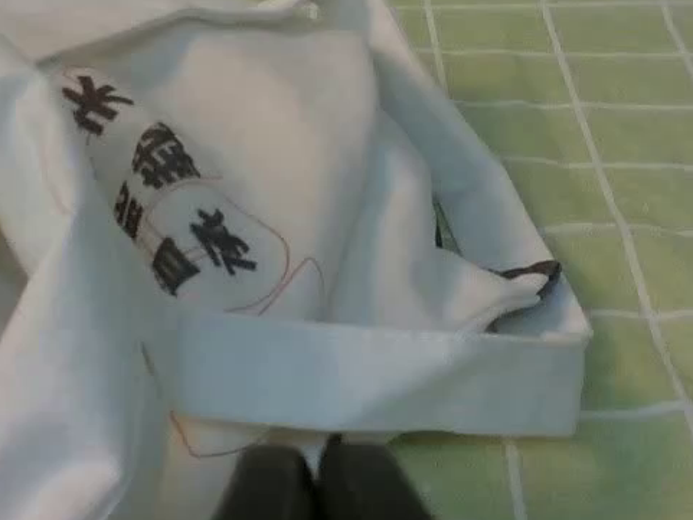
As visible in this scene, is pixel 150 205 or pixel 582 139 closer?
pixel 150 205

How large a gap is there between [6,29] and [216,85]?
67 millimetres

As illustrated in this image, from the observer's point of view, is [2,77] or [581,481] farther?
[581,481]

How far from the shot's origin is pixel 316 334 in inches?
12.97

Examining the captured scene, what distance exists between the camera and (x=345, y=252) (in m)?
0.395

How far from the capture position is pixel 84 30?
0.394 metres

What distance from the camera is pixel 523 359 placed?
1.130ft

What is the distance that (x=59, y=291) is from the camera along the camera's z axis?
0.234m

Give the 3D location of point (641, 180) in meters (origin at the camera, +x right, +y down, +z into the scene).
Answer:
(0.108, -0.029, 0.490)

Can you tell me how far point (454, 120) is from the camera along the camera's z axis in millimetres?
470

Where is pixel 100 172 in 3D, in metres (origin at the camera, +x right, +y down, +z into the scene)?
(-0.069, -0.024, 0.359)

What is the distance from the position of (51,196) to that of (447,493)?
0.529ft

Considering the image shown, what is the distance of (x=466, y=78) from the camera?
0.536 m

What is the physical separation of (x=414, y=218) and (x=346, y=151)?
3.0 centimetres

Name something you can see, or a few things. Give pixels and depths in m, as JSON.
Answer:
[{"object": "bag", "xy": [218, 238], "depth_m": 0.363}]

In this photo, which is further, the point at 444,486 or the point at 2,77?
the point at 444,486

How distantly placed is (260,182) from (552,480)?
119mm

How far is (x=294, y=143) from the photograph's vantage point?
1.306 ft
